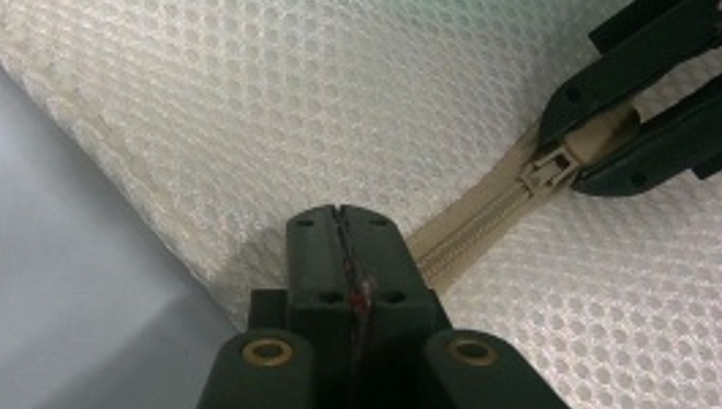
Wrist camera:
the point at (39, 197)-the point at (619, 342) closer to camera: the point at (39, 197)
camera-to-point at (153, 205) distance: 0.105 metres
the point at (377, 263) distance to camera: 0.086 metres
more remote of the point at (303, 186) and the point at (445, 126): the point at (445, 126)
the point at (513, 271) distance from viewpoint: 0.138 metres
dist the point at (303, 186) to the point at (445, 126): 0.041 metres
